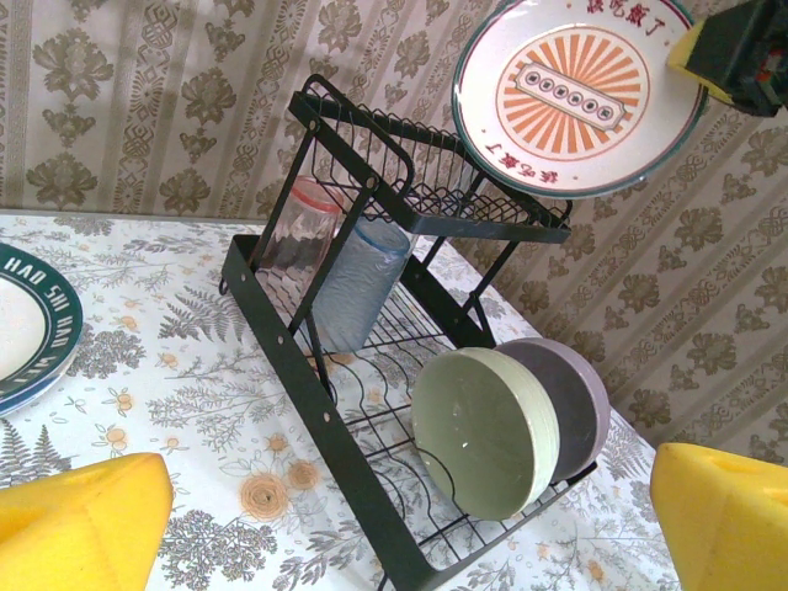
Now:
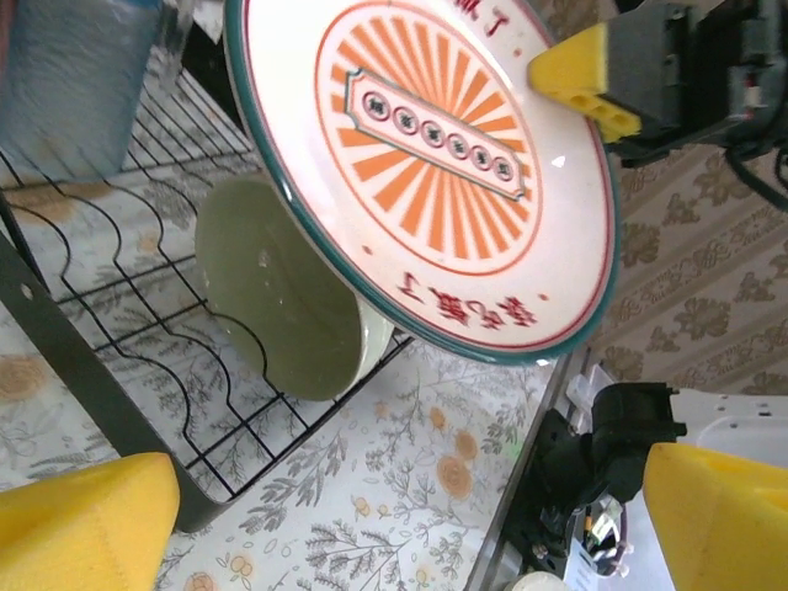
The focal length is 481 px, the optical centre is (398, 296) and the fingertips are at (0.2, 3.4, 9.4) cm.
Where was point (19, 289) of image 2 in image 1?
[322, 415]
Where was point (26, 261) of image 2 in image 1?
[330, 398]
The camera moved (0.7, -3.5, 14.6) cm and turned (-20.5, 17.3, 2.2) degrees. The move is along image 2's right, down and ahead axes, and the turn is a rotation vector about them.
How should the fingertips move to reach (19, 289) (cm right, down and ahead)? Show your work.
In image 1: (322, 415)
Lens distortion: small
Without the rotation = (322, 415) rotated by (20.5, -17.3, -2.2) degrees = (165, 248)
Disparity in x = 165 - 19 = 146 px
Pixels from centre = 165 - 398 = -233 px
Depth = (focal length * move right - pixels from centre * move ahead) / disparity = (481 * 0.7 - (-233) * 14.6) / 146 = (336.7 - (-3401.8)) / 146 = 3738.5 / 146 = 25.6 cm
Right of the camera ~ -20.5 cm
Down from the camera ~ -0.3 cm
Offset = (right, down, depth) - fingertips = (-20.5, -0.3, 25.6) - (0.2, 3.4, 9.4) = (-20.7, -3.7, 16.2) cm
Between the fingers? no
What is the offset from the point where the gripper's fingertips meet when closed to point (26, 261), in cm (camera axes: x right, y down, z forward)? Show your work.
In image 1: (330, 398)
Lens distortion: small
Without the rotation = (330, 398) rotated by (20.5, -17.3, -2.2) degrees = (172, 230)
Disparity in x = 172 - 26 = 146 px
Pixels from centre = 172 - 398 = -226 px
Depth = (focal length * move right - pixels from centre * move ahead) / disparity = (481 * 0.7 - (-226) * 14.6) / 146 = (336.7 - (-3299.6)) / 146 = 3636.3 / 146 = 24.9 cm
Right of the camera ~ -19.5 cm
Down from the camera ~ -1.8 cm
Offset = (right, down, depth) - fingertips = (-19.5, -1.8, 24.9) - (0.2, 3.4, 9.4) = (-19.7, -5.2, 15.5) cm
Between the fingers? no
